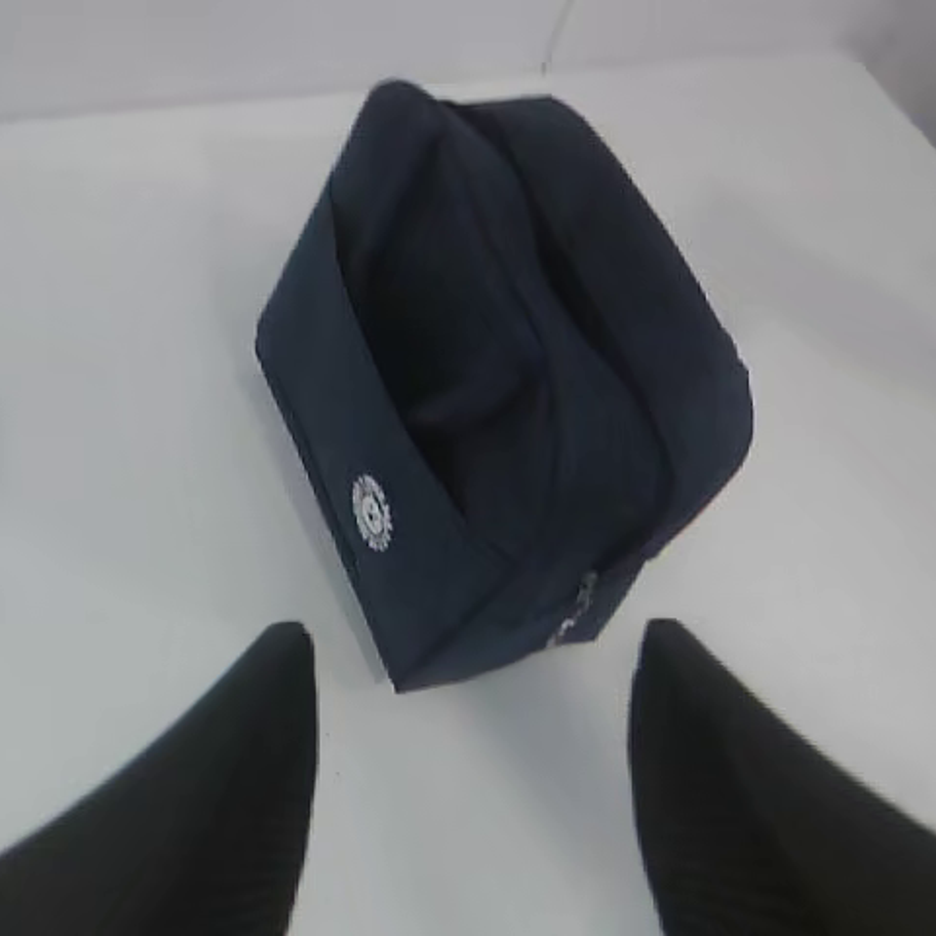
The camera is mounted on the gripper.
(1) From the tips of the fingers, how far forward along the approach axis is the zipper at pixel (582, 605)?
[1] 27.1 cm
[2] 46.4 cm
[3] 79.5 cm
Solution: 1
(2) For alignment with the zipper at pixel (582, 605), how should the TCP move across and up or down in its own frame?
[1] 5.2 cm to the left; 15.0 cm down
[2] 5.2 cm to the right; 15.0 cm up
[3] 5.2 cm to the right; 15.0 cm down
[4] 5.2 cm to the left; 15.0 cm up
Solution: 3
